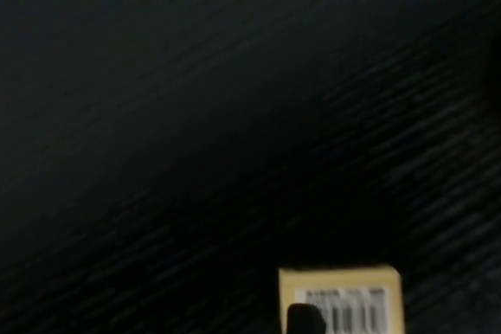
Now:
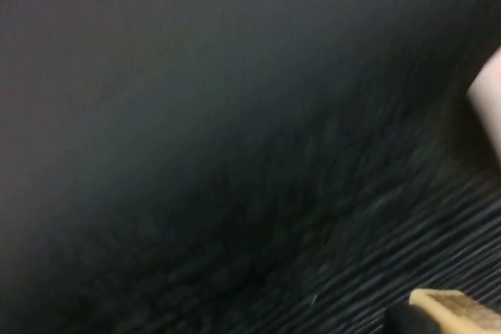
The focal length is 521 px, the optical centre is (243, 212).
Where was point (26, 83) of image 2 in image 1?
out of view
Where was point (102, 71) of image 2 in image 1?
out of view
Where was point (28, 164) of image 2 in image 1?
out of view
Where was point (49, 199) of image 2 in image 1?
out of view
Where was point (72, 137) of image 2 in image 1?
out of view
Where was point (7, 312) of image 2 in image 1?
out of view
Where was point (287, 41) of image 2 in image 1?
out of view
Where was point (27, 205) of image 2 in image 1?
out of view
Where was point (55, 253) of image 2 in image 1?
out of view
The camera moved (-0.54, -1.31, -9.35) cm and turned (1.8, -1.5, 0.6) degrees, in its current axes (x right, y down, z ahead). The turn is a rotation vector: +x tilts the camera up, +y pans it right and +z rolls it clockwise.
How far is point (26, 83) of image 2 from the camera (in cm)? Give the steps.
In image 1: out of view, so can't triangulate
Depth: about 25.4 cm
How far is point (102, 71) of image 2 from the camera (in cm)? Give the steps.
In image 1: out of view, so can't triangulate
Depth: about 25.2 cm
